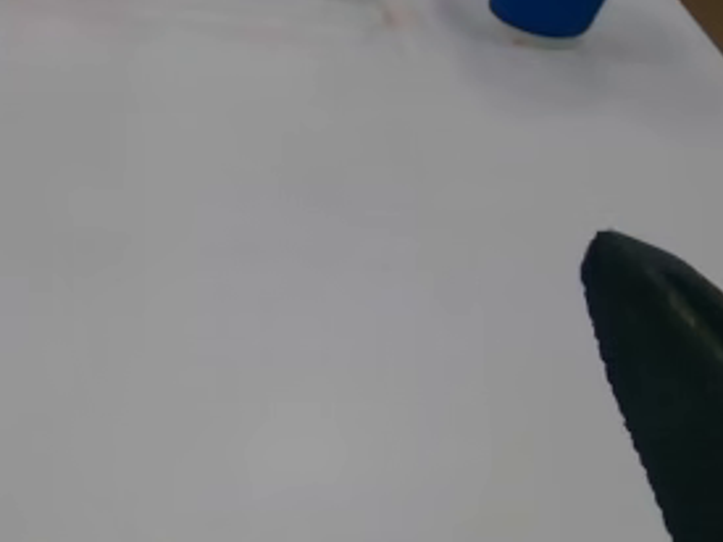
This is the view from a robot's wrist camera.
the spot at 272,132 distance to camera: 40.0 centimeters.
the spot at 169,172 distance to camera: 36.3 centimeters.
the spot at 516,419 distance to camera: 30.4 centimeters.
